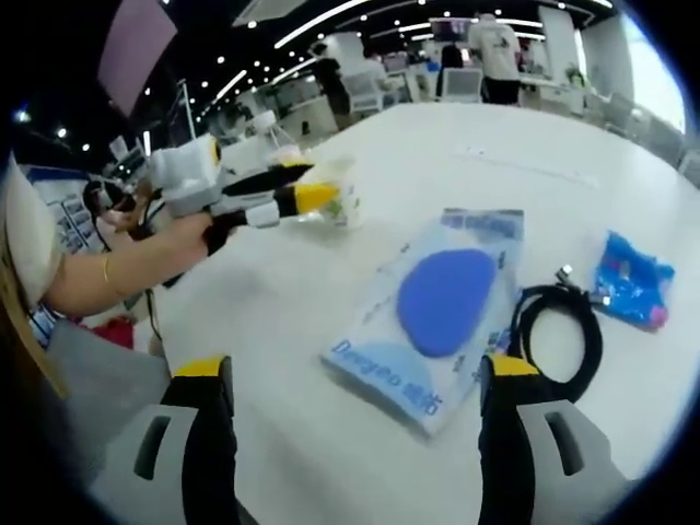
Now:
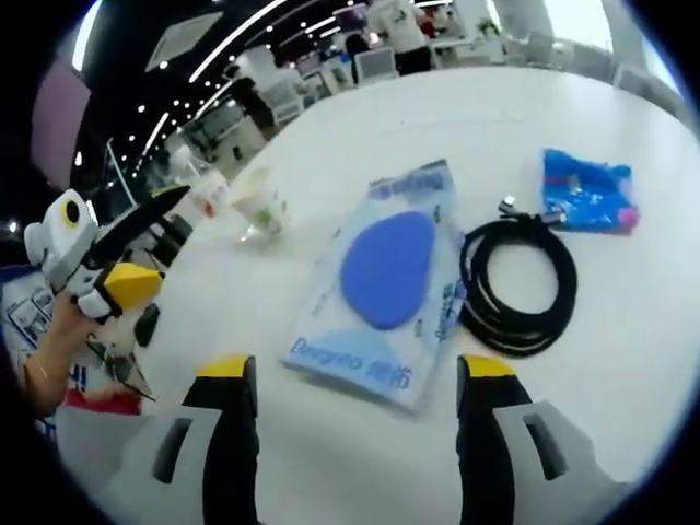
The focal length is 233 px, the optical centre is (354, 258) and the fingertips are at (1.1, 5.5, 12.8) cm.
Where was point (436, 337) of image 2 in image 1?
[472, 377]
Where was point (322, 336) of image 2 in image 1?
[367, 344]
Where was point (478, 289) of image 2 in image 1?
[519, 344]
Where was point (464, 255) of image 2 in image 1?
[518, 310]
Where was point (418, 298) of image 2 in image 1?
[465, 336]
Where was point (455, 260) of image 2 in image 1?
[508, 312]
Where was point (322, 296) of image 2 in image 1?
[375, 305]
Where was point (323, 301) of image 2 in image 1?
[375, 310]
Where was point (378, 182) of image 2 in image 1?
[453, 210]
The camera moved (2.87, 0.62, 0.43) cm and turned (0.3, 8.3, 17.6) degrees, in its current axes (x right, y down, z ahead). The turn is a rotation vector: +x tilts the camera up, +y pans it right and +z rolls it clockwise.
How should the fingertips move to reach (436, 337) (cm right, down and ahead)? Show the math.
Match in image 1: (472, 377)
Lens distortion: too large to triangulate
Depth ≈ 13.3 cm
Right of the camera ≈ 5.1 cm
Down from the camera ≈ 5.0 cm
Offset = (right, down, depth) - fingertips = (5.1, 5.0, 13.3) - (1.1, 5.5, 12.8) = (4.0, -0.5, 0.5) cm
Is that point where the fingertips would close? maybe
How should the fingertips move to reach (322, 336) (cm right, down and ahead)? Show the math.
Match in image 1: (367, 344)
Lens distortion: too large to triangulate
Depth ≈ 16.2 cm
Right of the camera ≈ -2.4 cm
Down from the camera ≈ 5.7 cm
Offset = (right, down, depth) - fingertips = (-2.4, 5.7, 16.2) - (1.1, 5.5, 12.8) = (-3.5, 0.2, 3.4) cm
Is that point where the fingertips would close? no
